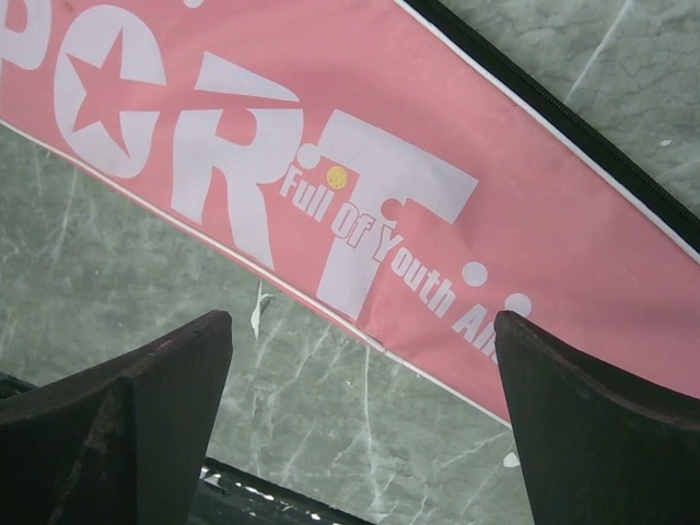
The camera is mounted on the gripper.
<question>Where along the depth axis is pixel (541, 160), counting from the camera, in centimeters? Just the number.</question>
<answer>21.1</answer>
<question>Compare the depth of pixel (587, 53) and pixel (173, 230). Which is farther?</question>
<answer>pixel (173, 230)</answer>
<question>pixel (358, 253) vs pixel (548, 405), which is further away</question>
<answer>pixel (358, 253)</answer>
